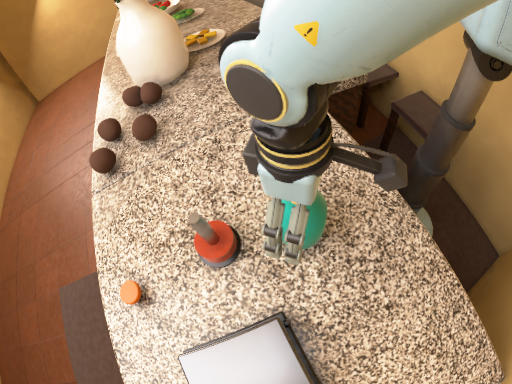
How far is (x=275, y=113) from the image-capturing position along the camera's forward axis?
0.431ft

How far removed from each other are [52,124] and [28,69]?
1.988 meters

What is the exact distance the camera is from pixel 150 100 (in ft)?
2.878

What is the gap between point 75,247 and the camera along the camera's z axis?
5.656 ft

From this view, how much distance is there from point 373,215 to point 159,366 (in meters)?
0.620

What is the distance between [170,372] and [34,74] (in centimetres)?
592.9

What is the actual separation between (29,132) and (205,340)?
196.28 inches

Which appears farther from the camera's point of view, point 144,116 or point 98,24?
point 98,24

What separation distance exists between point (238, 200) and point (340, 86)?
597mm

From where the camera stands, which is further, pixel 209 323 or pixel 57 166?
pixel 57 166

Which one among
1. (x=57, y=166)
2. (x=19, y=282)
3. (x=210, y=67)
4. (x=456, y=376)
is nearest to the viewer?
(x=456, y=376)

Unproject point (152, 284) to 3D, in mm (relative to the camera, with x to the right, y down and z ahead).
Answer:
(-256, 229, 553)

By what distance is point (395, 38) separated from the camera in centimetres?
6.8

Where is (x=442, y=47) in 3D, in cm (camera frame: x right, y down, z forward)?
(110.4, -85.5, 101.0)

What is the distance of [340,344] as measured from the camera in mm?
425

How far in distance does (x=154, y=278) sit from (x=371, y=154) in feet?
5.487

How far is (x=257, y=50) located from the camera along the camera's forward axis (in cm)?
10.5

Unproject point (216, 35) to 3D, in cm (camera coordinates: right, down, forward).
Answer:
(-21.1, -83.8, 114.5)

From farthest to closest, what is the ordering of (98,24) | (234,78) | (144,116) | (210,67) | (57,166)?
(98,24) > (57,166) > (210,67) > (144,116) > (234,78)

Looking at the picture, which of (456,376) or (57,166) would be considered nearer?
(456,376)

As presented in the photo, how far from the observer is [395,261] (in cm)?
48.9

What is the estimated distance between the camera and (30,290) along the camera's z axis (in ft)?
5.129

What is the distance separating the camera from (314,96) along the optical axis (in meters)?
0.118
